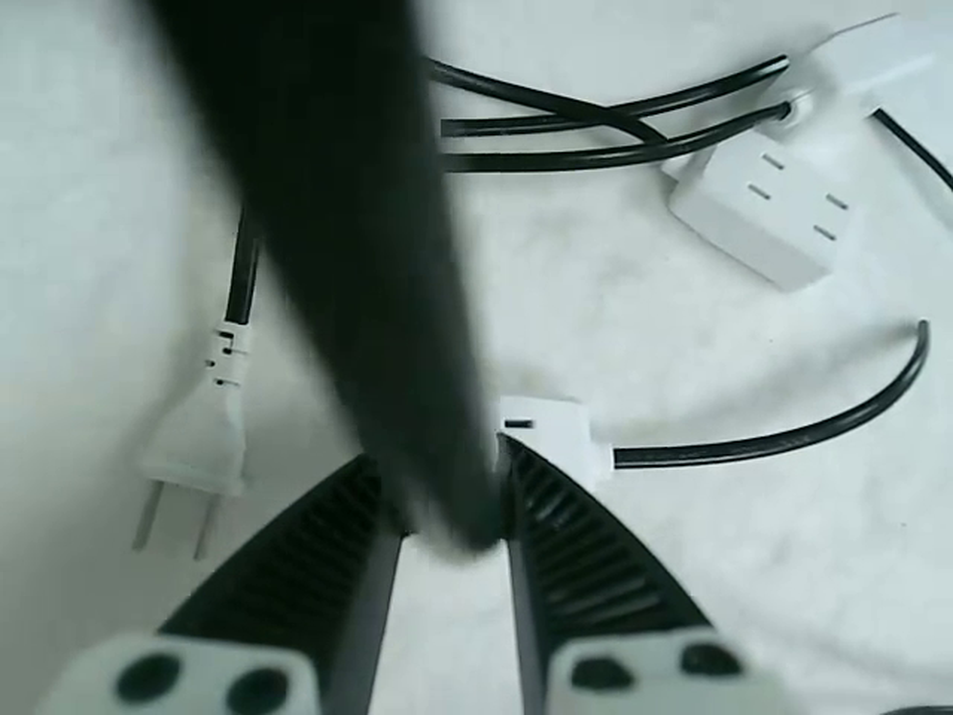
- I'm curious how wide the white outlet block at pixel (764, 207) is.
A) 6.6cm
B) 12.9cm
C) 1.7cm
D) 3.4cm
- D) 3.4cm
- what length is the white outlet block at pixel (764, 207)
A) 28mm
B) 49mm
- B) 49mm
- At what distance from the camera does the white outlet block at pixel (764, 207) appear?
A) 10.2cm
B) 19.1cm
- B) 19.1cm
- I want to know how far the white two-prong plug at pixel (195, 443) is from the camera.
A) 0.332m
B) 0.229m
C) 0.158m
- C) 0.158m
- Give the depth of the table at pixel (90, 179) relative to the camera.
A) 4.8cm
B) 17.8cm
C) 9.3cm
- B) 17.8cm
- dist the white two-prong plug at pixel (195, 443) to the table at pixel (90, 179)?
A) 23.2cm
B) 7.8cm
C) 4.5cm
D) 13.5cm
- B) 7.8cm
